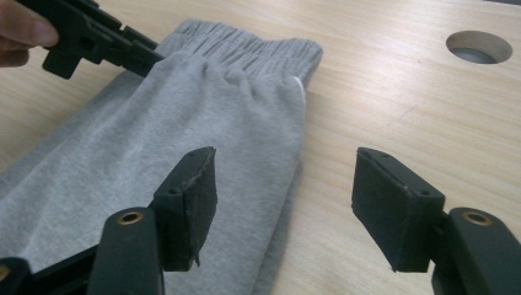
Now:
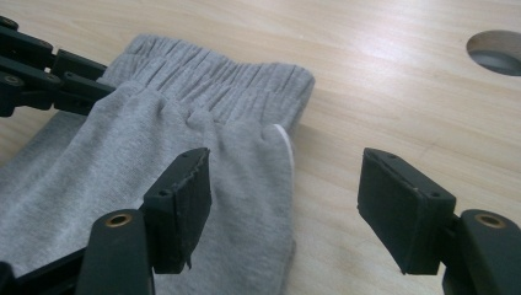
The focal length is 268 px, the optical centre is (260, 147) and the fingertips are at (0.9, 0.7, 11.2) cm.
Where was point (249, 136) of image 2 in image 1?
[274, 84]
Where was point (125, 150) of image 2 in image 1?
[180, 93]
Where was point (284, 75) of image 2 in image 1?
[300, 46]
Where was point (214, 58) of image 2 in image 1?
[247, 35]
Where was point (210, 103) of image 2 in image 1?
[243, 66]
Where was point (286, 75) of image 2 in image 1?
[302, 46]
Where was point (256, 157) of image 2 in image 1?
[278, 97]
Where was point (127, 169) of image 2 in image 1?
[181, 106]
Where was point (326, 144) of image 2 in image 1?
[328, 105]
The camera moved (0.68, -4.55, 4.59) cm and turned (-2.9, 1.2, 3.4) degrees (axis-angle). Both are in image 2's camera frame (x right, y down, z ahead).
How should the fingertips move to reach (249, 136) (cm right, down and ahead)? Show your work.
Match in image 1: (274, 84)
Lens distortion: small
With the camera's turn undone = (274, 84) rotated by (2.9, -1.2, -3.4) degrees = (264, 69)
Disparity in y = 69 − 136 = -67 px
Pixels from centre = 69 − 147 = -78 px
Depth = (focal length × move down − pixels from centre × move ahead) ÷ disparity = (268 × (-4.55) − (-78) × 4.59) ÷ (-67) = (-1219.4 − (-358.02)) ÷ (-67) = -861.38 ÷ (-67) = 12.9 cm
Right of the camera = (x − centre x) × depth ÷ focal length = (249 − 260) × 12.9 ÷ 268 = -0.5 cm
Down from the camera = (y − centre y) × depth ÷ focal length = (136 − 147) × 12.9 ÷ 268 = -0.5 cm
From the fingertips = (right, down, depth) − fingertips = (-0.5, -0.5, 12.9) − (0.9, 0.7, 11.2) = (-1.4, -1.2, 1.7) cm
Between the fingers? no
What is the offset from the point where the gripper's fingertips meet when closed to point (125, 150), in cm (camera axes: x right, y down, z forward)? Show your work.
Match in image 1: (180, 93)
Lens distortion: small
With the camera's turn undone = (180, 93) rotated by (2.9, -1.2, -3.4) degrees = (169, 83)
Disparity in y = 83 − 150 = -67 px
Pixels from centre = 83 − 147 = -64 px
Depth = (focal length × move down − pixels from centre × move ahead) ÷ disparity = (268 × (-4.55) − (-64) × 4.59) ÷ (-67) = (-1219.4 − (-293.76)) ÷ (-67) = -925.64 ÷ (-67) = 13.8 cm
Right of the camera = (x − centre x) × depth ÷ focal length = (125 − 260) × 13.8 ÷ 268 = -7.0 cm
Down from the camera = (y − centre y) × depth ÷ focal length = (150 − 147) × 13.8 ÷ 268 = 0.2 cm
From the fingertips = (right, down, depth) − fingertips = (-7.0, 0.2, 13.8) − (0.9, 0.7, 11.2) = (-7.9, -0.5, 2.6) cm
Between the fingers? no
